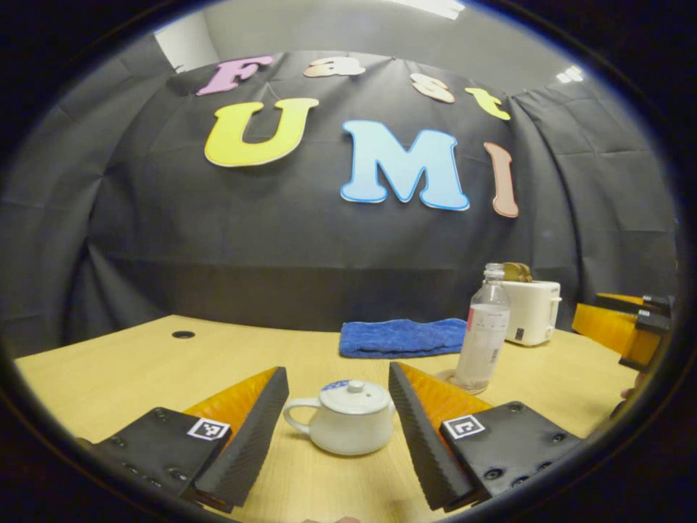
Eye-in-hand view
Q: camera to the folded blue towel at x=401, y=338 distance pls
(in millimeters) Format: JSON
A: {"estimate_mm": 474}
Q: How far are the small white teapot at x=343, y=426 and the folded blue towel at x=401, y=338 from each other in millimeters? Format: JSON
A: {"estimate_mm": 340}
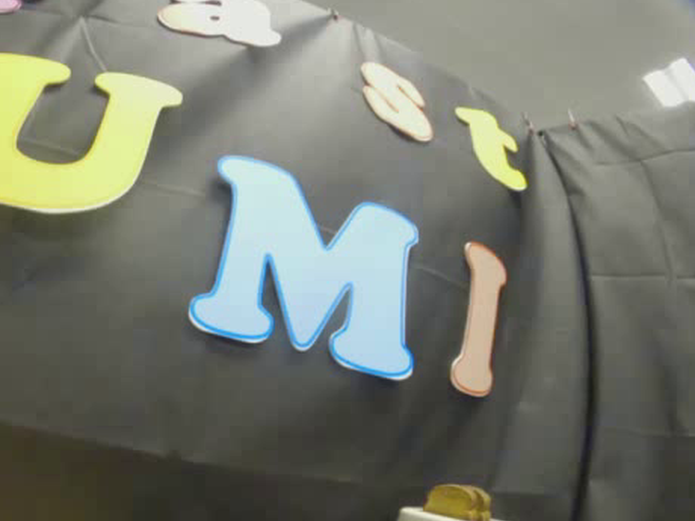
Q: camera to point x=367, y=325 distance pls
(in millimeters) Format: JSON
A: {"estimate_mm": 797}
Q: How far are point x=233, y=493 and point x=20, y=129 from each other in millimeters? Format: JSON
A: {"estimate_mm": 713}
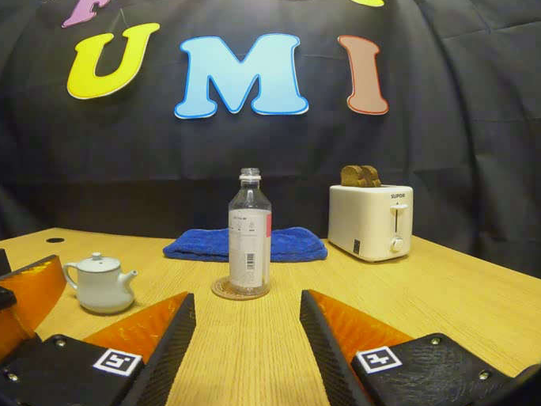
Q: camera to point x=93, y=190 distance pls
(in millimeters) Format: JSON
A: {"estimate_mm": 596}
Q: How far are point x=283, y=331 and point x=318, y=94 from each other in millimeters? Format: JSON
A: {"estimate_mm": 610}
